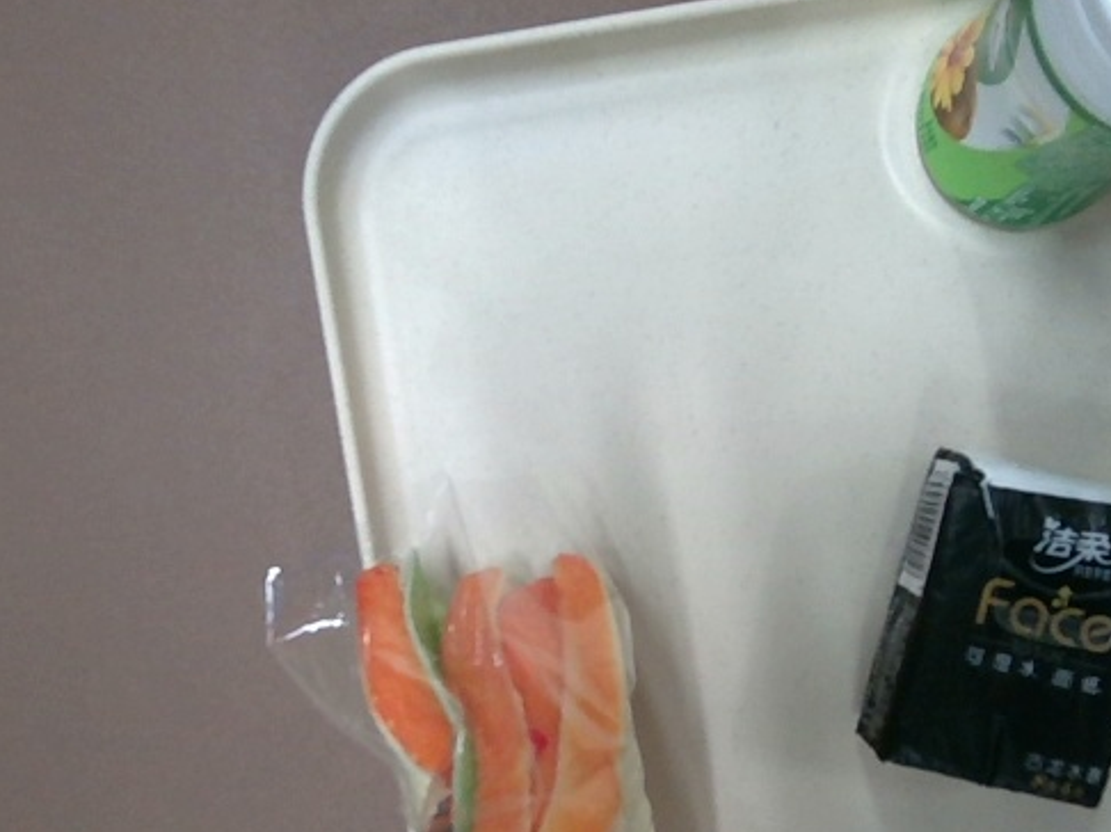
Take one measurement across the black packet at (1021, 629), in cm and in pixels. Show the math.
True size ≈ 6.9 cm
Opposite edges: (979, 783), (1063, 479)
Size in pixels = √((1063 - 979)² + (783 - 479)²) = 315 px
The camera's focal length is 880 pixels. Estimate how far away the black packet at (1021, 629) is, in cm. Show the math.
Distance = focal length · true size / size in pixels = 880 · 6.9 / 315 = 19.3 cm
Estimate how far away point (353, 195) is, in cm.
21.4
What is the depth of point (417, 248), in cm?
21.5
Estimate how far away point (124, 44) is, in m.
0.215
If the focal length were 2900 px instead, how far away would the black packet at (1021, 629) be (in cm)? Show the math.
Distance = focal length · true size / size in pixels = 2900 · 6.9 / 315 = 63.5 cm
